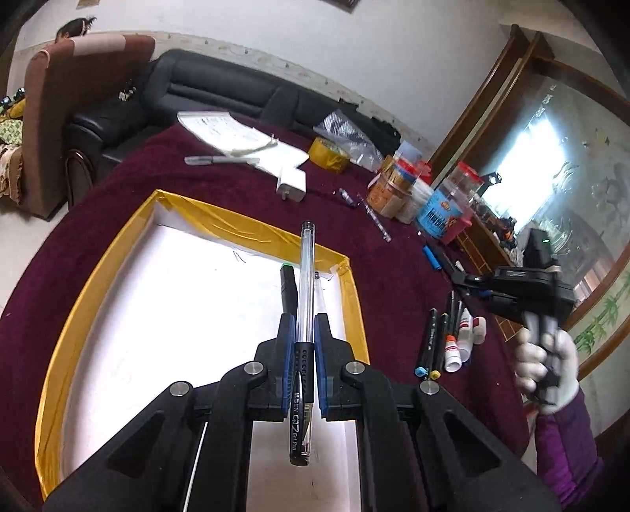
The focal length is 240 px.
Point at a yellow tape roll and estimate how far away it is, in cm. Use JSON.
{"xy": [328, 156], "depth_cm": 56.1}
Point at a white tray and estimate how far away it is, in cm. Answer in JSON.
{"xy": [158, 315], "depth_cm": 17.0}
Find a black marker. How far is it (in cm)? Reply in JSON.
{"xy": [289, 290], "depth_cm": 24.5}
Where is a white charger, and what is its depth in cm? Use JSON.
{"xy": [291, 187], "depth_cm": 38.2}
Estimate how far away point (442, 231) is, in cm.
55.8
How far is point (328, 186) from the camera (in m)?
0.510
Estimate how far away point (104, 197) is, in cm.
20.6
